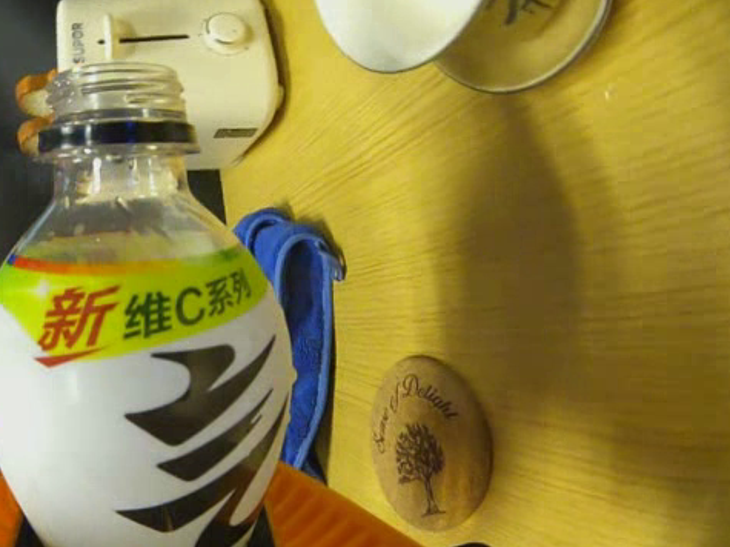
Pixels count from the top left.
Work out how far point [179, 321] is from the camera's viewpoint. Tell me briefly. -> Around 2.5 in.
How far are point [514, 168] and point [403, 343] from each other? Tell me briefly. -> Roughly 4.4 in in a straight line.
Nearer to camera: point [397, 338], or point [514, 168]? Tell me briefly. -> Point [514, 168], by the look of it.
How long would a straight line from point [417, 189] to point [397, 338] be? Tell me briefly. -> Somewhere around 3.2 in.
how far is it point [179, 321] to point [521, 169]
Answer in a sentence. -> They're about 5.5 in apart.
